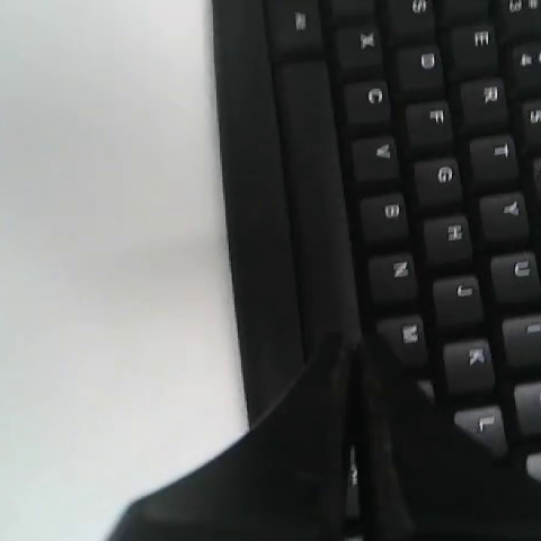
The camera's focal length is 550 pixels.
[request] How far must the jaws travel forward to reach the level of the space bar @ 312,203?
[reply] Something like 6.8 cm.
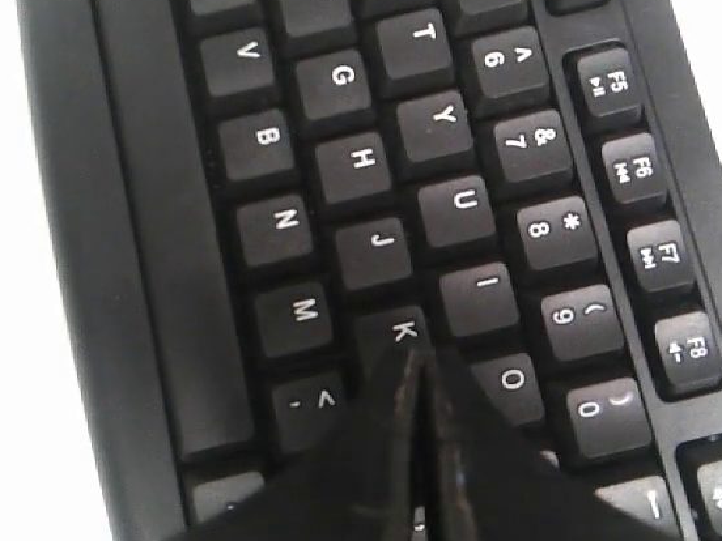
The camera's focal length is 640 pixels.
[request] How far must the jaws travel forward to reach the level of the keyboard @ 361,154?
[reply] Something like 3.3 cm.
